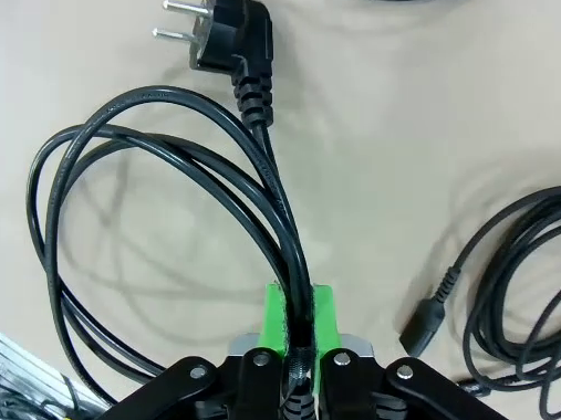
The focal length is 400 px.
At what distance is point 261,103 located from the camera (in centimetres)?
15.2

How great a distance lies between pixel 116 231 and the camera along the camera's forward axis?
21.3cm

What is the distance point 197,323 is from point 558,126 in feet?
0.761

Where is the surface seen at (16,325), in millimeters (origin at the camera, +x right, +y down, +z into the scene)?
(-201, 89, 251)

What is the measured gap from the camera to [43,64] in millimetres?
184

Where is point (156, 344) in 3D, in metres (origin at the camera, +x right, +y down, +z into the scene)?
(-0.079, 0.086, 0.239)

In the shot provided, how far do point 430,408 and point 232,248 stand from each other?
14.3 cm

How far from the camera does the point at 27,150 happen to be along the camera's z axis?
0.663 ft

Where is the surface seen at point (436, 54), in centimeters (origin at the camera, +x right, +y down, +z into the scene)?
(7.3, -7.3, 16.9)

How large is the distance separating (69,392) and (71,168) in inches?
19.38

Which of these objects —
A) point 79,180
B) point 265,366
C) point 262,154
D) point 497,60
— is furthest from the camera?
point 79,180

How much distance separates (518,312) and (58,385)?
22.51 inches

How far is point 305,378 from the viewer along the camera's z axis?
0.423 ft

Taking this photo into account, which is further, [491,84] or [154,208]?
[154,208]

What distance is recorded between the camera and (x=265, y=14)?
0.153 meters

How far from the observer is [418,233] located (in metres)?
0.199

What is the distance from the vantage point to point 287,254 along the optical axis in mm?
133

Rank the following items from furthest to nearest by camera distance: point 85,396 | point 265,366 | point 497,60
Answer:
point 85,396 > point 497,60 > point 265,366

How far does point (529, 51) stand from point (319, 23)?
0.351 feet

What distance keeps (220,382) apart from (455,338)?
177 mm

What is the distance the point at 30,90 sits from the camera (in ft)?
0.622

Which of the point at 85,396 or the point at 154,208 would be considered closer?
the point at 154,208

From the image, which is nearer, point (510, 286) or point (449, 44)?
point (449, 44)
